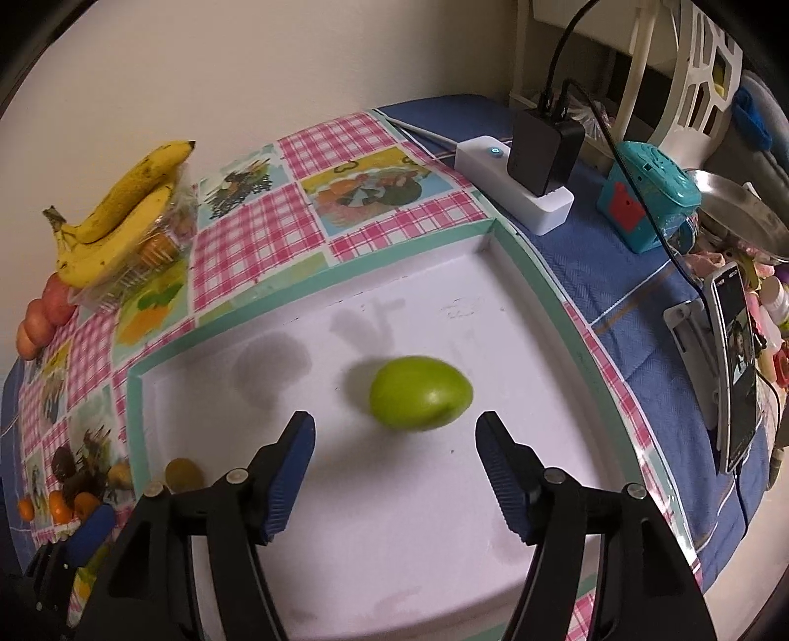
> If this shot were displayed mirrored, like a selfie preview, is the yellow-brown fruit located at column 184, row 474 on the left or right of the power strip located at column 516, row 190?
right
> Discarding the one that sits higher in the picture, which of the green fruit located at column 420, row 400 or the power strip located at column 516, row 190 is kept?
the green fruit
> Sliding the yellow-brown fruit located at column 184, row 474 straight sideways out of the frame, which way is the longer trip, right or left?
right
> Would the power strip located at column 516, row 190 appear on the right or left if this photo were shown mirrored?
left
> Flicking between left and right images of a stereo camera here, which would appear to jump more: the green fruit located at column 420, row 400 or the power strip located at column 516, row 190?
the green fruit
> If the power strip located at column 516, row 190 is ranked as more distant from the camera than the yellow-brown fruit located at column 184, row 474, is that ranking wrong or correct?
correct
